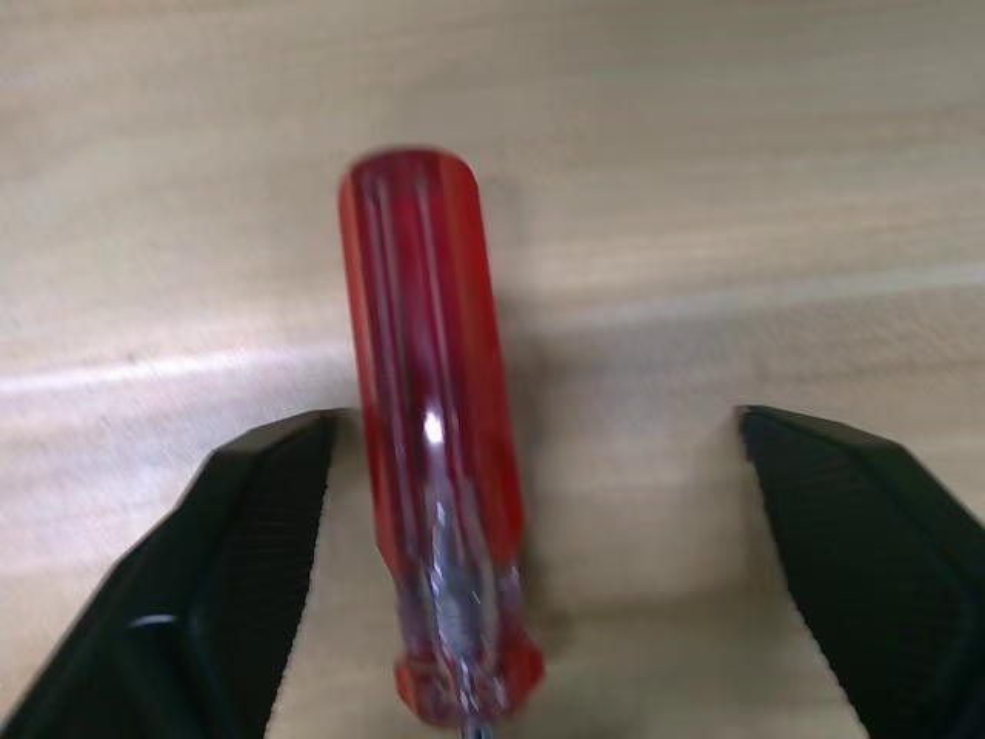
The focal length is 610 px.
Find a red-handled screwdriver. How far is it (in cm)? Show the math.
Location: (433, 448)
Edges: (366, 453), (513, 434)
Span in the image = sqrt((513 - 366)**2 + (453 - 434)**2) = 148 px
Real span ~ 2.3 cm
Depth = focal length * real span / span in the image = 610 * 2.3 / 148 = 9.5 cm
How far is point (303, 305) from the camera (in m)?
0.107
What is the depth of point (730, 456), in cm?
10.5
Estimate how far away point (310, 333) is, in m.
0.107
